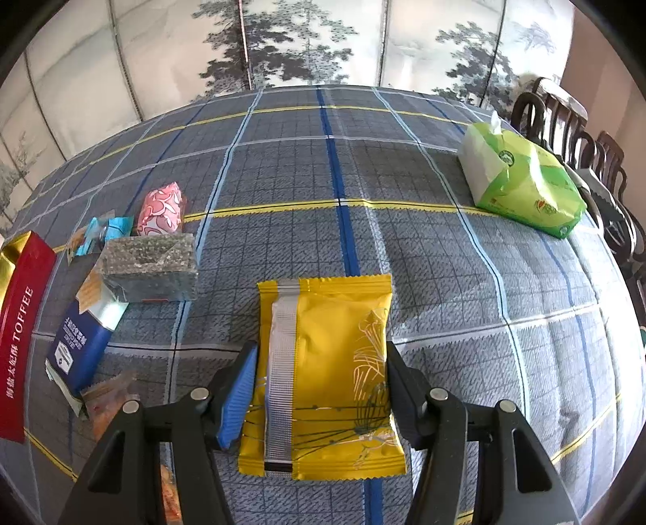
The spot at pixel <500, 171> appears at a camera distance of 14.6 cm.
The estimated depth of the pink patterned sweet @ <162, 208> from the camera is 15.0 cm.
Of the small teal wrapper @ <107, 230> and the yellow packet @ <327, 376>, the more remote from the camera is the small teal wrapper.
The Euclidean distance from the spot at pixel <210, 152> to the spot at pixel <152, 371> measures 22.7 cm.
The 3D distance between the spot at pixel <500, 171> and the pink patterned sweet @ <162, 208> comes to 26.4 cm.
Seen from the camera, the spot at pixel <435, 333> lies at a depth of 12.5 cm.
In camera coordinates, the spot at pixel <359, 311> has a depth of 11.4 cm.
